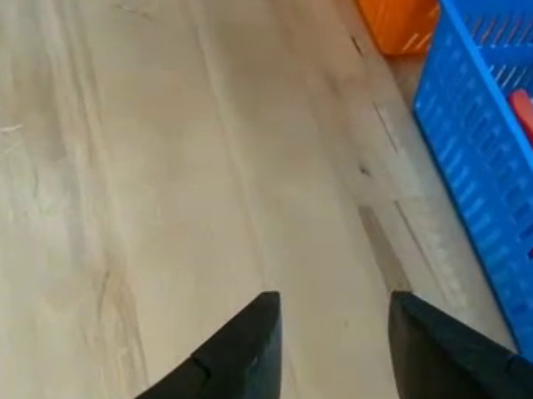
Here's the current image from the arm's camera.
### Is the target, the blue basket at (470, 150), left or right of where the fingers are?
right

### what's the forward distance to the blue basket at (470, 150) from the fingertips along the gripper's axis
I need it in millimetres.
95

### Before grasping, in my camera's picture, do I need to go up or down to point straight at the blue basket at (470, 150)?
up

